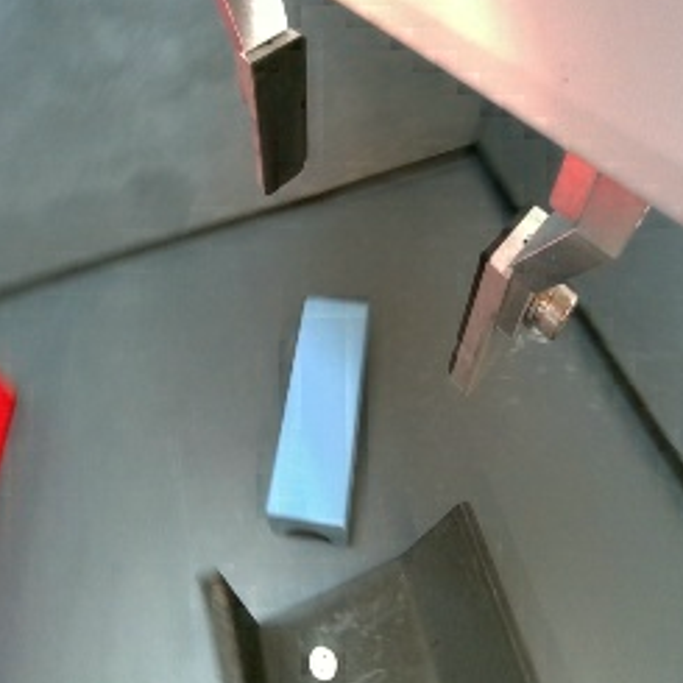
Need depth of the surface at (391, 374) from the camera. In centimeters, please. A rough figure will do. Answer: 26
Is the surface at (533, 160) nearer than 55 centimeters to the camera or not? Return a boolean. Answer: True
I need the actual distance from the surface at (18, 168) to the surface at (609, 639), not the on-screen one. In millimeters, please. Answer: 395
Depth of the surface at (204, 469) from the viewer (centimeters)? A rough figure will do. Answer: 24
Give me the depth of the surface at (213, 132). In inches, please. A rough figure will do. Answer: 12
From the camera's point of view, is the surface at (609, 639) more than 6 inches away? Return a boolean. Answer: True
